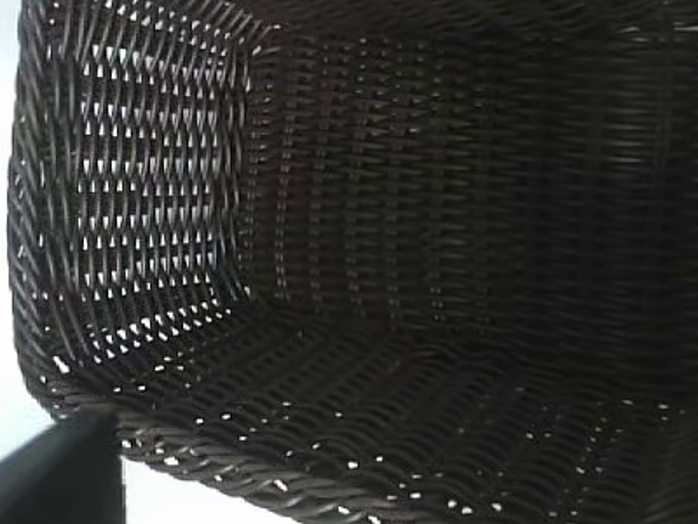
Tell me the distance from the camera to the spot at (520, 353). -> About 32.4 cm from the camera.
Tell me the distance from the camera to the spot at (409, 193). -> About 35.5 cm from the camera.
Tell me the distance from the camera to the spot at (650, 336). -> About 29.9 cm from the camera.
Tell me the distance from the camera to the spot at (426, 261). -> About 34.9 cm from the camera.
